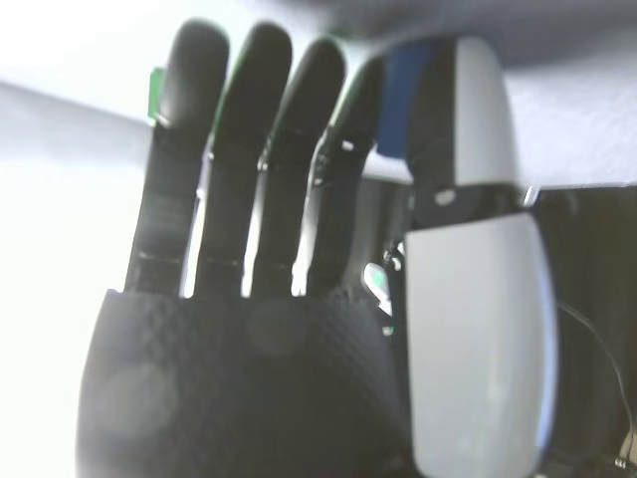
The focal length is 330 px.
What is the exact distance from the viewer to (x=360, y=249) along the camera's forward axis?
974 millimetres

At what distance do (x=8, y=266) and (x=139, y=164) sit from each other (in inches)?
10.01

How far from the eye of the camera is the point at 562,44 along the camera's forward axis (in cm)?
10.2

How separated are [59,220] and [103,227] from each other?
0.244 feet

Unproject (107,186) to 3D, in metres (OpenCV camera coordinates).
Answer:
(-0.363, -0.125, 0.536)

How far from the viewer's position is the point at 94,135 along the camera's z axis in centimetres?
48.4

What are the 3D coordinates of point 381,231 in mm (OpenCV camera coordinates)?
(153, -91, 963)

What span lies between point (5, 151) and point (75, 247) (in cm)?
16.1

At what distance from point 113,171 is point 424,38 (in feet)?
1.926

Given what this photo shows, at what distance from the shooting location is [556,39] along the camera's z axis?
3.90 inches

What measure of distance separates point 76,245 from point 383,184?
0.717 meters

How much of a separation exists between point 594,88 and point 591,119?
0.040 metres

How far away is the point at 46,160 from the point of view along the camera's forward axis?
434 mm

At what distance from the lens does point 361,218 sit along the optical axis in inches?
37.40

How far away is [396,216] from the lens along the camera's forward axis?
95.3cm

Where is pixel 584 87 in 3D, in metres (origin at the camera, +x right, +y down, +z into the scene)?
(0.101, -0.069, 0.127)

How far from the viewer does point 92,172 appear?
1.642ft

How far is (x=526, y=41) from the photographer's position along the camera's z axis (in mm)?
103
